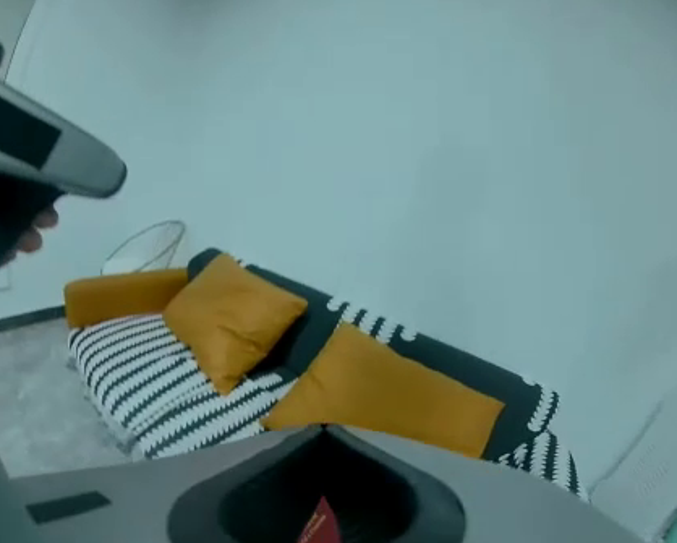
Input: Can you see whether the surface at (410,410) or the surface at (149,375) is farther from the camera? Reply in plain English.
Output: I think the surface at (149,375).
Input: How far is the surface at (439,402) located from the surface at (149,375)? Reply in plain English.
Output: Straight line: 809 mm.
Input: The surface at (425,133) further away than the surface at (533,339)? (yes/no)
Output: yes
